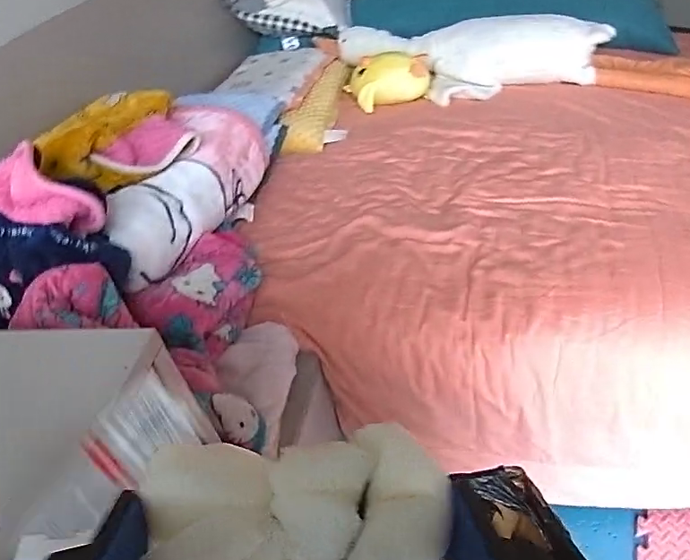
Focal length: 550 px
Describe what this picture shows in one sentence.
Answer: A bed with a wrinkled salmon-coloured sheet has plush toys near its head and a pile of colourful clothes or blankets along its left side, with a white box-like piece and pale puffy shapes in the foreground.
Which of the wide bed at (608, 256) and the white goose plush at (484, 47) is at the front, depth-wise?
Answer: the wide bed
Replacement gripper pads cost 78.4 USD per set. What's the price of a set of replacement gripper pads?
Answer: 78.4 USD per set
Tell me the distance between the wide bed at (608, 256) and the white goose plush at (484, 47).
Answer: 74.4 cm
What's farther from the viewpoint: point (132, 196) or point (56, 295)?
Answer: point (132, 196)
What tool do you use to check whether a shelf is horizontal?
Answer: A spirit level
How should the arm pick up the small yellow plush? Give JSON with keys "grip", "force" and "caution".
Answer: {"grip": "around the middle of the body", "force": "light, it is soft and will compress", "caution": "avoid snagging the white plush right beside it"}
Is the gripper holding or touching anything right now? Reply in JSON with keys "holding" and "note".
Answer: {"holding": "unclear", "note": "pale cream, puffy rounded shapes sit at the bottom edge of the view, but contact can't be confirmed"}
What is the distance between the camera and point (432, 106)?
Answer: 128.7 cm
